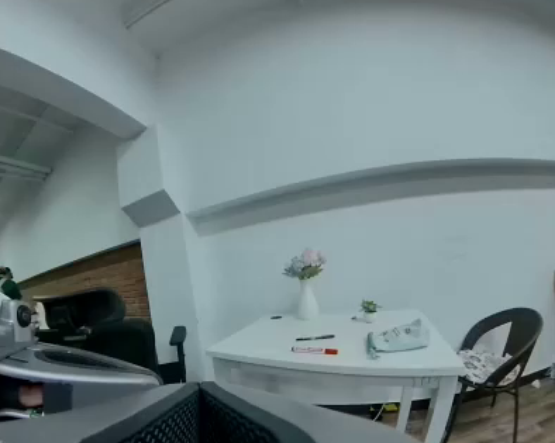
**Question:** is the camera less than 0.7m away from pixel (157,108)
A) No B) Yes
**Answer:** A

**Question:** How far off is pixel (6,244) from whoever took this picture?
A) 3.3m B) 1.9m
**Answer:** B

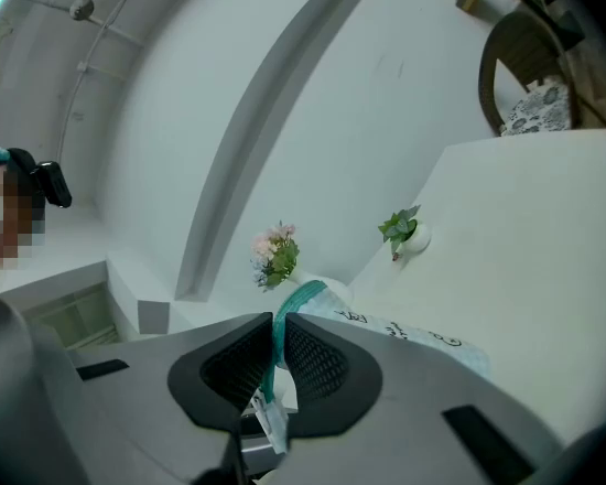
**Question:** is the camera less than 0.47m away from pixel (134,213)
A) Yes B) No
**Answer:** B

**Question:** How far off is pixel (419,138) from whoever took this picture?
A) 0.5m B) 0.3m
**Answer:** A

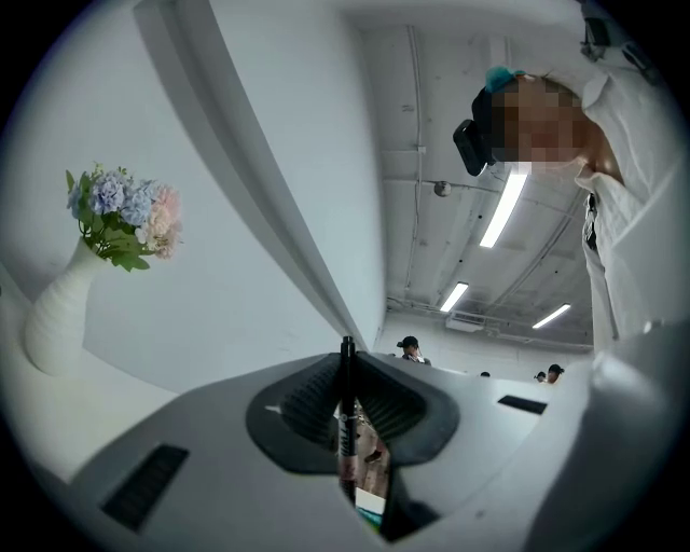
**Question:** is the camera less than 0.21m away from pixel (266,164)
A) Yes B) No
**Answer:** B

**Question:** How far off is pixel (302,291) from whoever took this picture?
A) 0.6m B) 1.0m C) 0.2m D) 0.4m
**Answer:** B

